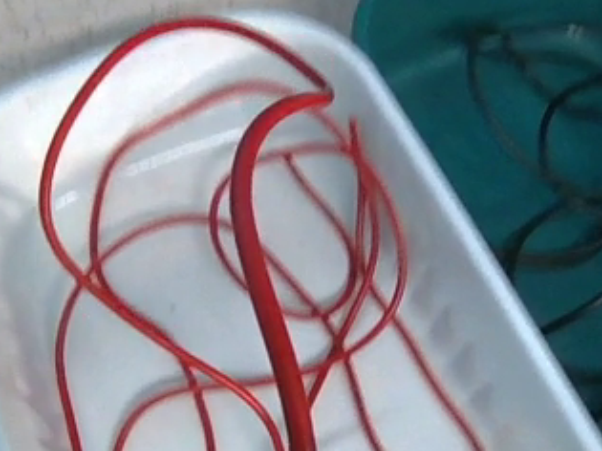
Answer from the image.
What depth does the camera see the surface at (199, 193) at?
315 mm
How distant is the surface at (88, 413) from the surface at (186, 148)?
117 mm
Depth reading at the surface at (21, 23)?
359 mm
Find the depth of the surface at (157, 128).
308 mm
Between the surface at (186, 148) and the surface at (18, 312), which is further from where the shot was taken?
The surface at (186, 148)
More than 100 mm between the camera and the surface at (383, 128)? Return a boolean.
True
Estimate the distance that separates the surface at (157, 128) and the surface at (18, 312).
92 mm
